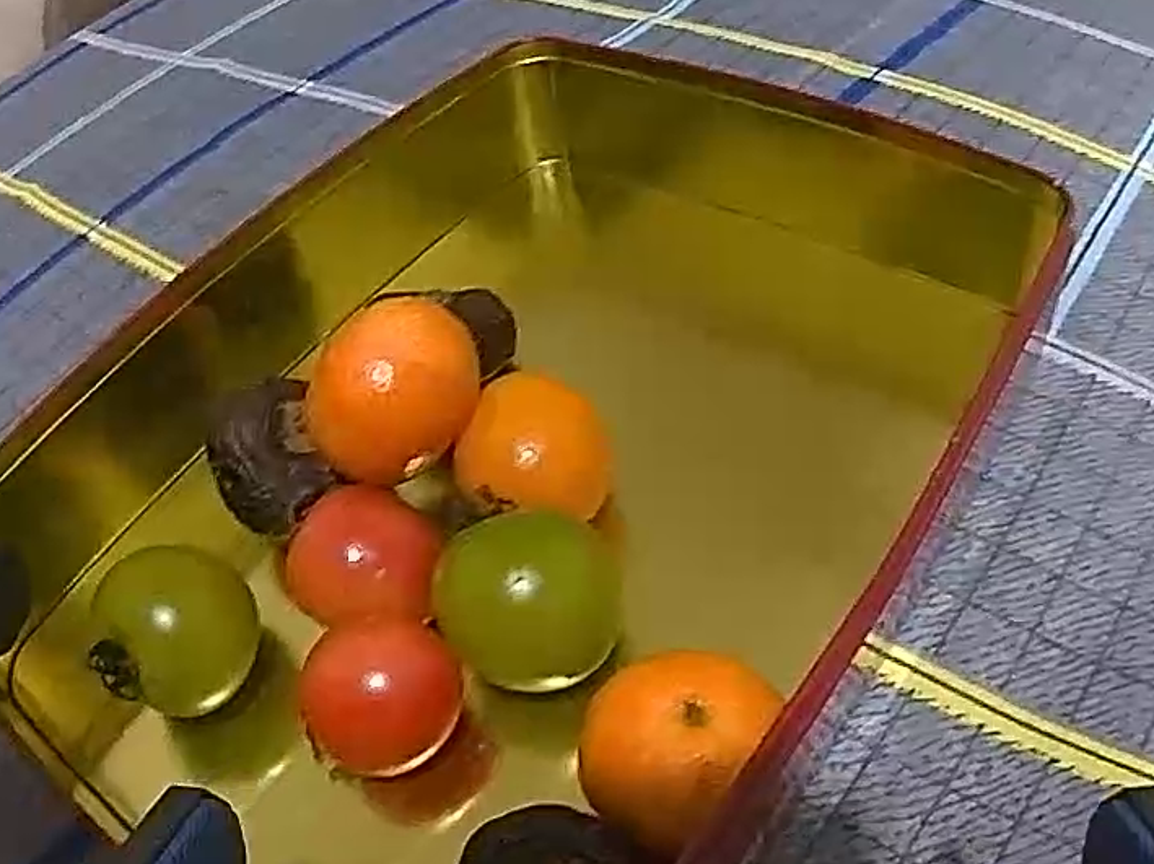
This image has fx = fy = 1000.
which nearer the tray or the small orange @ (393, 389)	the small orange
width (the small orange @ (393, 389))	4 centimeters
